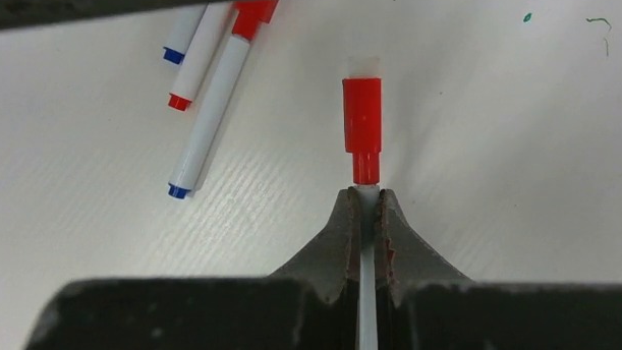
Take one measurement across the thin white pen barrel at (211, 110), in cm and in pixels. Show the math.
Actual span ≈ 6.8 cm
Edges: (181, 187), (240, 37)
Span in the image = √((240 - 181)² + (187 - 37)²) = 161 px
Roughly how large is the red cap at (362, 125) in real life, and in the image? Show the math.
Actual span ≈ 3.4 cm
Edges: (362, 78), (362, 184)
Span in the image = 184 - 78 = 106 px
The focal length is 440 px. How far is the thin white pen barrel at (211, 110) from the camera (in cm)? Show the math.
Distance from the camera = focal length × actual span / span in the image = 440 × 6.8 / 161 = 18.6 cm
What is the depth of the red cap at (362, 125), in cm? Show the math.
Distance from the camera = focal length × actual span / span in the image = 440 × 3.4 / 106 = 14.1 cm
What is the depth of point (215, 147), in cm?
18.9
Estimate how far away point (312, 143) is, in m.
0.188
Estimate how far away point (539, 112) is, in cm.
18.7
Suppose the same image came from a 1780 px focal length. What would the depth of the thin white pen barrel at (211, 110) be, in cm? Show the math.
Distance from the camera = focal length × actual span / span in the image = 1780 × 6.8 / 161 = 75.2 cm
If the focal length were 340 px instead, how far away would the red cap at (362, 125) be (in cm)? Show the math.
Distance from the camera = focal length × actual span / span in the image = 340 × 3.4 / 106 = 10.9 cm
